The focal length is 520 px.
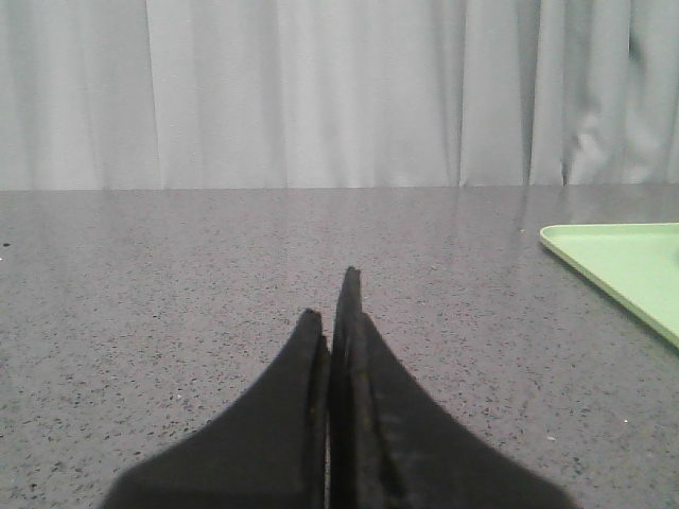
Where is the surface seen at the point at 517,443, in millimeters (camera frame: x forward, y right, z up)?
(249, 84, -101)

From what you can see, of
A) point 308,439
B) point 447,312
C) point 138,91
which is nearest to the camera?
point 308,439

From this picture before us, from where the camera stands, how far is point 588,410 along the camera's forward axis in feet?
0.90

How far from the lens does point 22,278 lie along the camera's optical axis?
0.44 metres

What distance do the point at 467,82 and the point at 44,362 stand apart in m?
0.63

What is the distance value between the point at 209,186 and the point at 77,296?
1.221 feet

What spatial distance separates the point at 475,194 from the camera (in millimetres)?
740

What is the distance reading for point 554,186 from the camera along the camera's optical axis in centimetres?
79.3

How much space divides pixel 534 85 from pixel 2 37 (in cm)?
72.9

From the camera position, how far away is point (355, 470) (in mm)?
77

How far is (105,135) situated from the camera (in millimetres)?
728

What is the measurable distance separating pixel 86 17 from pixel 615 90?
0.74 meters

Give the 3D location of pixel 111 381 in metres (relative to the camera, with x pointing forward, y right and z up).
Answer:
(0.298, -0.130, -0.085)

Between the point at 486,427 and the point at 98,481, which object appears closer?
the point at 98,481

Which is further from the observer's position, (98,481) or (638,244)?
(638,244)

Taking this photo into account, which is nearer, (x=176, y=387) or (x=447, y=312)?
(x=176, y=387)

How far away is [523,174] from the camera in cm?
79.8

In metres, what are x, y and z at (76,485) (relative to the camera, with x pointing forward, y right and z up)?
(0.224, -0.113, -0.109)

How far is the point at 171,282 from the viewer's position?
0.43 m

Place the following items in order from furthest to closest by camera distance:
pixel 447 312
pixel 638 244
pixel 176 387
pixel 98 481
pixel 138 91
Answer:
pixel 138 91, pixel 638 244, pixel 447 312, pixel 176 387, pixel 98 481

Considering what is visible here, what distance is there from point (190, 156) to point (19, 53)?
25.0 cm

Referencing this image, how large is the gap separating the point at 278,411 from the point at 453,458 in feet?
0.08

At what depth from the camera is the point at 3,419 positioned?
265 millimetres
